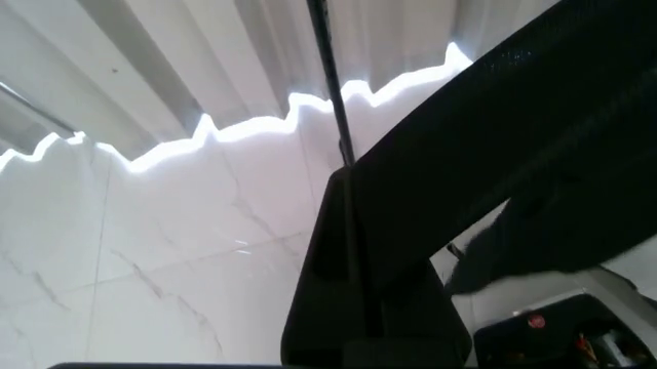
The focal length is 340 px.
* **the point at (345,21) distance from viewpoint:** 1050 millimetres
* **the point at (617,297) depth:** 668 millimetres
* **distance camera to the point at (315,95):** 1270 millimetres
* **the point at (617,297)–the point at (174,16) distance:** 1263 millimetres
